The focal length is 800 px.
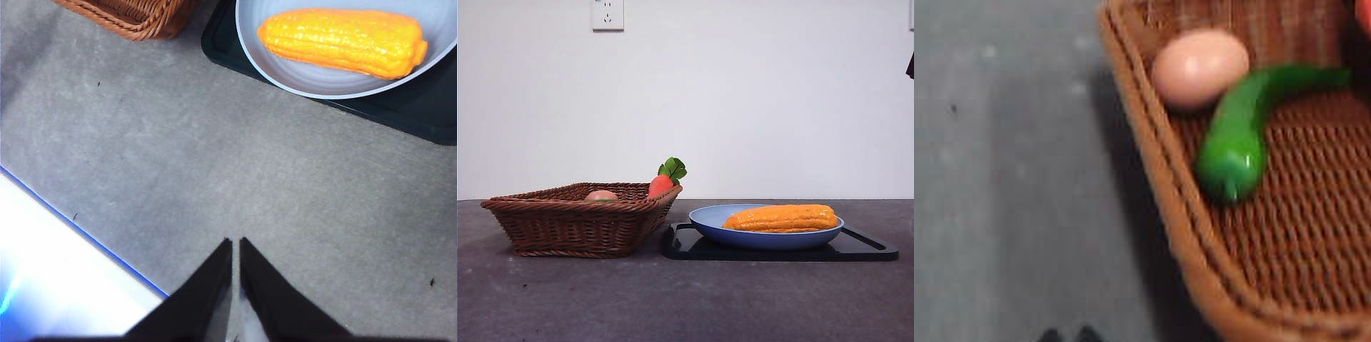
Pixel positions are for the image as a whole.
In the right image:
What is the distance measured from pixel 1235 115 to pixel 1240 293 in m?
0.158

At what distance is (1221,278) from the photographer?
0.244 meters

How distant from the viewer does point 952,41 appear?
0.561m

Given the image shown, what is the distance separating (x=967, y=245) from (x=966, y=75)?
18.3cm

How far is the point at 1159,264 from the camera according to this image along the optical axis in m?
0.352

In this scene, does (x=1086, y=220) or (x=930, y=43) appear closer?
(x=1086, y=220)

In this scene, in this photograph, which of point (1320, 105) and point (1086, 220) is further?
point (1320, 105)

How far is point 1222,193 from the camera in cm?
35.6

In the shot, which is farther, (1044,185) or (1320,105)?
(1320,105)

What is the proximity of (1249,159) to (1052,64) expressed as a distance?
213mm

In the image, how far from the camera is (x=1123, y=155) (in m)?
0.431

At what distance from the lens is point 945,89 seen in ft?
1.622

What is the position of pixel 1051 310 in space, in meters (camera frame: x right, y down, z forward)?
(-0.037, 0.057, 0.326)

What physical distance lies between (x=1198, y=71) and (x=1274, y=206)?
3.61 inches

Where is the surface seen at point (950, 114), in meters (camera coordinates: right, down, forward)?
(-0.113, -0.034, 0.467)

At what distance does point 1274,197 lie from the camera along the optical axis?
38.0cm

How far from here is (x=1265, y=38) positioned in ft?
1.571
